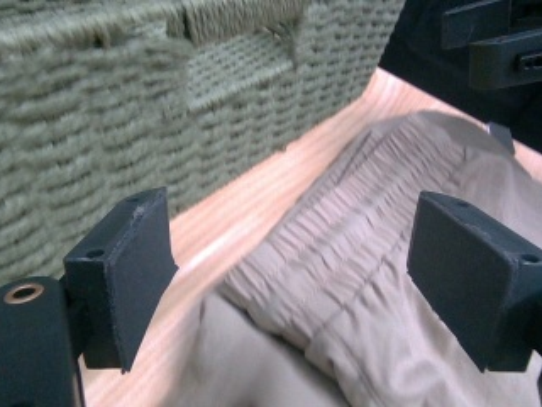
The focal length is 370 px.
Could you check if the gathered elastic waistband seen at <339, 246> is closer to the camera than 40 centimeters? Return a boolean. True
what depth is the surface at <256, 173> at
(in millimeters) Around 256 millimeters
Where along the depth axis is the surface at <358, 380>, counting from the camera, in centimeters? Around 17.0 centimeters
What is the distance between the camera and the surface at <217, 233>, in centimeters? Around 21.6 centimeters
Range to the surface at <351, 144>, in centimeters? Around 29.8 centimeters
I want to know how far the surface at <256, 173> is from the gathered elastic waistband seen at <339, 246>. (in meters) Around 0.076 meters
